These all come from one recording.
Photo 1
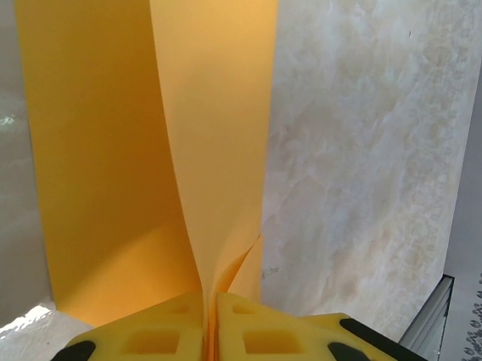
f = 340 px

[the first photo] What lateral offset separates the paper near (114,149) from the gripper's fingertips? left by 2.9 cm
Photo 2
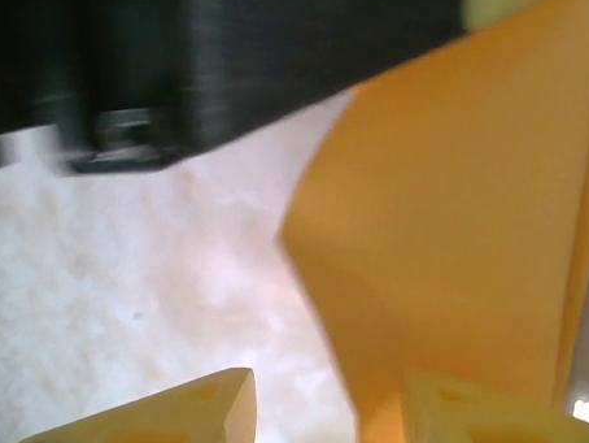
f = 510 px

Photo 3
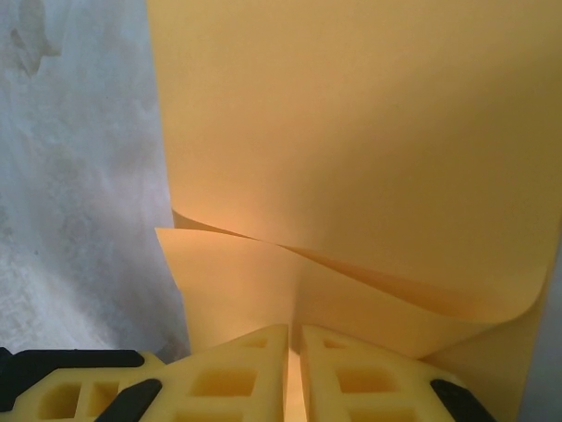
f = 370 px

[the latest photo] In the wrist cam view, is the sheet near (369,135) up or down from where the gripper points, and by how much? up by 5.4 cm
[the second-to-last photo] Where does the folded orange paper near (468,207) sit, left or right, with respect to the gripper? right
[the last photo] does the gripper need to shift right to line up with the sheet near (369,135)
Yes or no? yes
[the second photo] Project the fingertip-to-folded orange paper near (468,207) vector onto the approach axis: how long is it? around 2.6 cm
